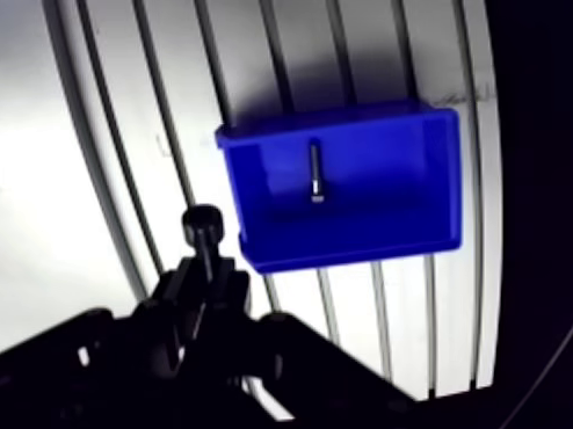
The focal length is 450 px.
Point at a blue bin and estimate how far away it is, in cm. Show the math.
Pixel: (383, 145)
Endpoints: (234, 201), (460, 170)
Span in the image = √((460 - 234)² + (201 - 170)²) = 228 px
Physical span ≈ 16.9 cm
Depth = focal length × physical span / span in the image = 450 × 16.9 / 228 = 33.4 cm
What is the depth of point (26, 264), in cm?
40.3
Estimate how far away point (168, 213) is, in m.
0.39
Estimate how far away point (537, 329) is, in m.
1.53
